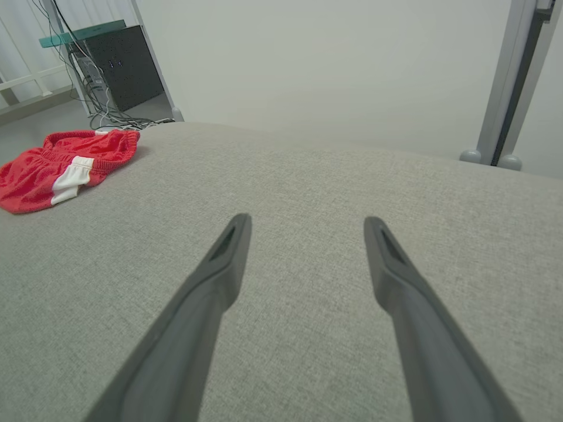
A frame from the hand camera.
- the depth at the point at <321, 404>? Tell me briefly.
- Approximately 5.7 in.
- How far from the point at <488, 176> is the point at <321, 404>? Tell me briefly.
- 10.9 in or so.
- quick check: the point at <488, 176> or the point at <2, 339> closer to cam? Tell me briefly.
- The point at <2, 339> is nearer.
- Tell me the distance from the viewpoint to the point at <44, 32>. Tell me briefly.
- 105.0 in from the camera.
- what's the real distance the point at <44, 32> to the point at <2, 339>
Tell me briefly.
- About 139.6 in, straight-line.
- Depth estimate for the point at <465, 313>, please. Tell me briefly.
- The point at <465, 313> sits about 6.4 in away.
